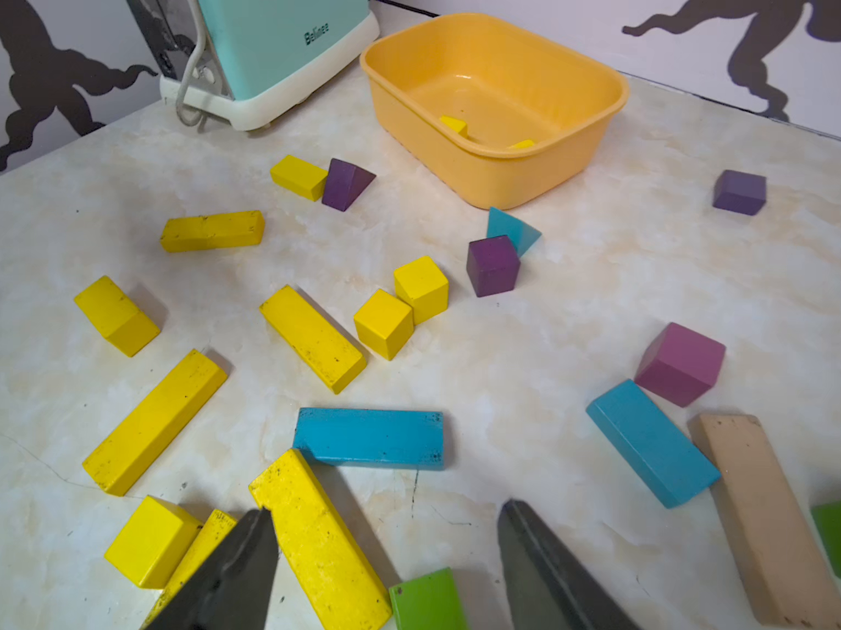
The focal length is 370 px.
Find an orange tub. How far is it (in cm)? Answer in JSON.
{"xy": [464, 67], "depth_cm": 44.7}
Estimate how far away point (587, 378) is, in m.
0.24
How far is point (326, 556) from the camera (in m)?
0.18
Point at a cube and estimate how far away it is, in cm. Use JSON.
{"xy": [420, 282], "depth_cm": 26.1}
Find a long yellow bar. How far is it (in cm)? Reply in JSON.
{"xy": [336, 575], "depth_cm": 18.0}
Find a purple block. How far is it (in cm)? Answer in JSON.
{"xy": [680, 364], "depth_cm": 21.0}
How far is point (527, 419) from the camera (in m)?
0.23
